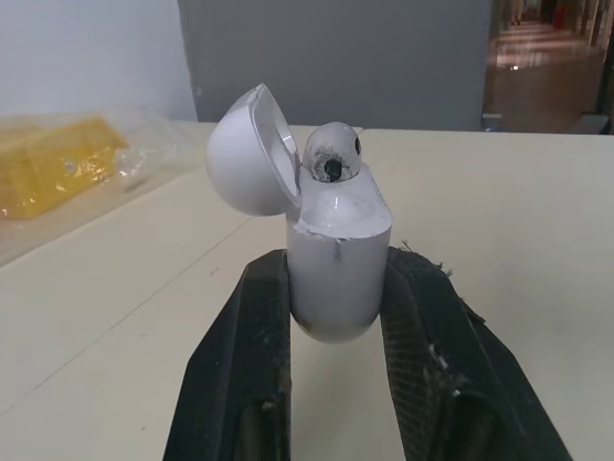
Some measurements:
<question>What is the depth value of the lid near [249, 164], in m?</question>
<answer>Roughly 0.073 m from the viewpoint.</answer>
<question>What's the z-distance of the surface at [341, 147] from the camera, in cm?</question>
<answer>Roughly 7.9 cm.</answer>
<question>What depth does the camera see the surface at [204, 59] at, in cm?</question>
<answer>Close to 86.4 cm.</answer>
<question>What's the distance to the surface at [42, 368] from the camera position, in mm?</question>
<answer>Close to 254 mm.</answer>
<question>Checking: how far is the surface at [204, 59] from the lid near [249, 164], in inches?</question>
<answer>~34.6 in</answer>
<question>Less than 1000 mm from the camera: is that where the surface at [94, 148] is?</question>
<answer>Yes.</answer>
